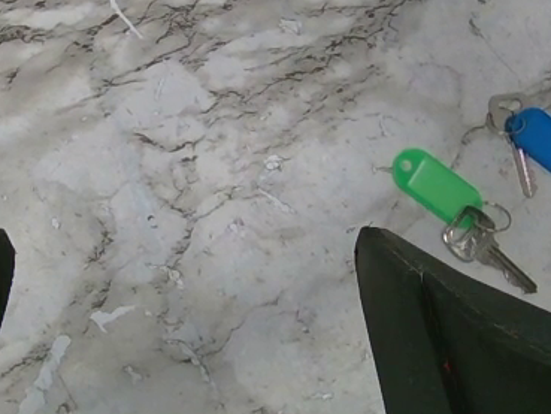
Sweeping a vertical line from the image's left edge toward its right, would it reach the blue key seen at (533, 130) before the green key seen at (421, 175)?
no
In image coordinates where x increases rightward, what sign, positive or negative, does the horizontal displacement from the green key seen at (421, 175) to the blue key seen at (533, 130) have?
positive
